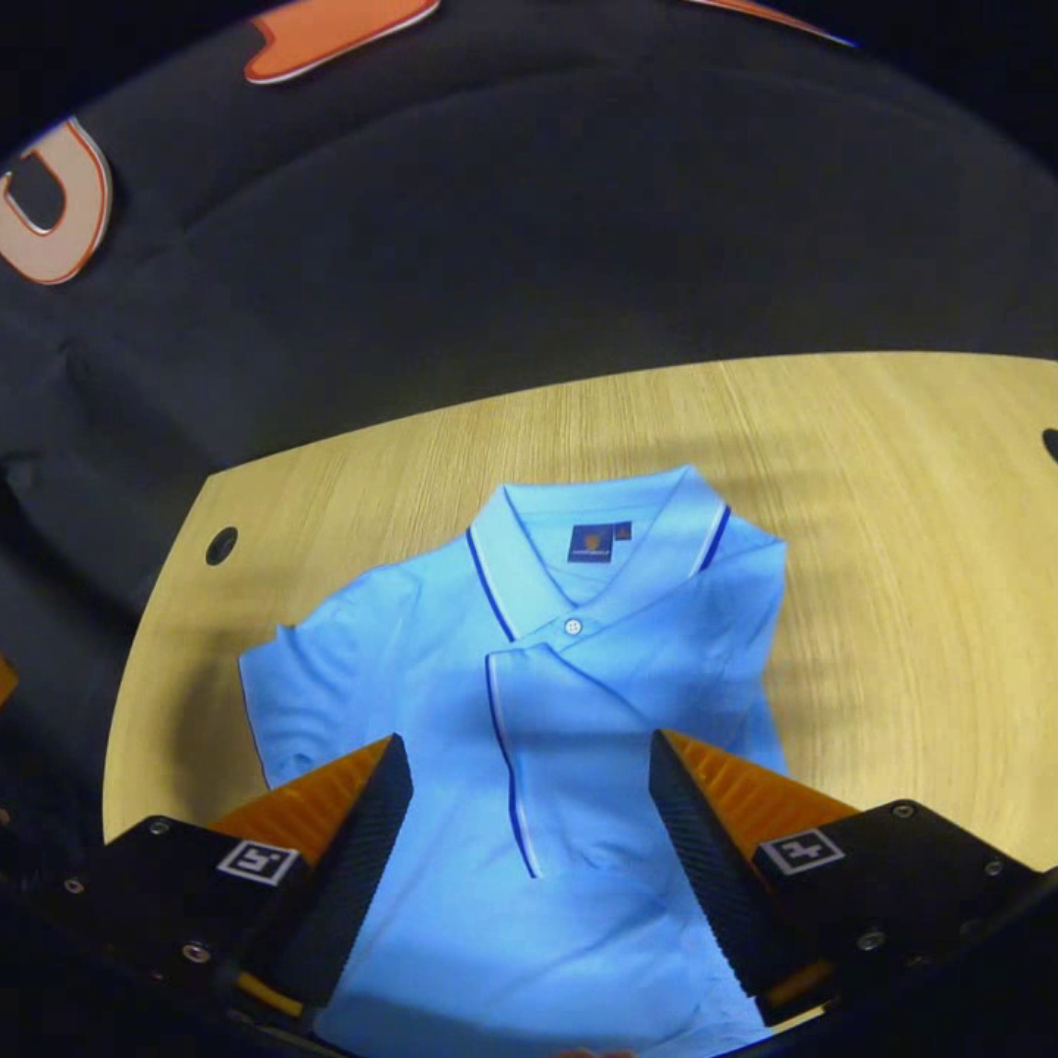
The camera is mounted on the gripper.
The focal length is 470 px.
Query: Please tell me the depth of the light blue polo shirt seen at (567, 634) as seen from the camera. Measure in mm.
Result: 271
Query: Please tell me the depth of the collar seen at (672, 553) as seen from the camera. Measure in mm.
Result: 274
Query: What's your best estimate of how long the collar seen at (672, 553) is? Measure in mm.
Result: 167
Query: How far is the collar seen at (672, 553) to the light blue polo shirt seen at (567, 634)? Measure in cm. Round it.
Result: 8
